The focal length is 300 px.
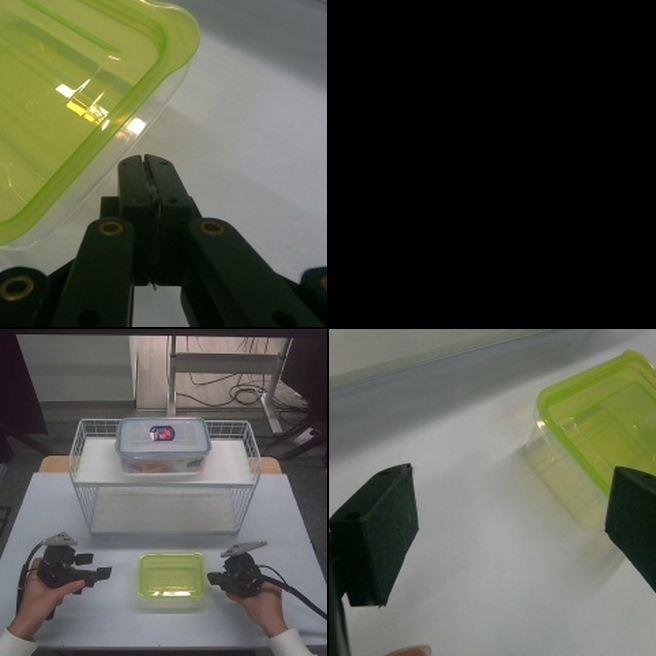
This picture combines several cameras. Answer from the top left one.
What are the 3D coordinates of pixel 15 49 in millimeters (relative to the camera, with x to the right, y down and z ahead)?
(-93, -72, 174)

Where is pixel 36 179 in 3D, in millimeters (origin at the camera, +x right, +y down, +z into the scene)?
(-64, 8, 142)

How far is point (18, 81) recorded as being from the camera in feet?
0.548

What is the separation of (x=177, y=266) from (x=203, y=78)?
113 millimetres

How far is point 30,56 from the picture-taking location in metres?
0.172

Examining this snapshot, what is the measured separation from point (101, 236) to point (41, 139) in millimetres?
107

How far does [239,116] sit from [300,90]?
0.033 m

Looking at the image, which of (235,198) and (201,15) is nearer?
(235,198)

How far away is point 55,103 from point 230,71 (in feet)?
0.320

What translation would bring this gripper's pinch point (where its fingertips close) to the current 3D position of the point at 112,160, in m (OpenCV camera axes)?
(-0.018, -0.008, 0.037)

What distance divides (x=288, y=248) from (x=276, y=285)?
84mm

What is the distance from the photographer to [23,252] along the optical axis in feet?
0.419

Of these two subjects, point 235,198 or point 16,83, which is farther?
point 16,83

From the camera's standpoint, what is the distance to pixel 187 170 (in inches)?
5.79

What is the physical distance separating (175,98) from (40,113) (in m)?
0.076

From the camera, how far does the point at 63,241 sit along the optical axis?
5.08 inches

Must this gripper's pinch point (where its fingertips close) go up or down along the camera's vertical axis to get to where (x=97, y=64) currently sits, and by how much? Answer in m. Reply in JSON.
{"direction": "up", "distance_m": 0.063}

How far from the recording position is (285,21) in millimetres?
173

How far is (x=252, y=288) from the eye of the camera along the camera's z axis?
0.056 metres

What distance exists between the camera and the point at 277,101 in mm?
157

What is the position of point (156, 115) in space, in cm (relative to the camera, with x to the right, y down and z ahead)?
(-0.4, -2.5, 15.7)

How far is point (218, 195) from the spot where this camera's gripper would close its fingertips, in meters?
0.046

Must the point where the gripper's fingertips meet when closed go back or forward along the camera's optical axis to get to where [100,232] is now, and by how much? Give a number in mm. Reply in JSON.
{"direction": "back", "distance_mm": 45}

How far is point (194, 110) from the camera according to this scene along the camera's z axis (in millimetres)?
158
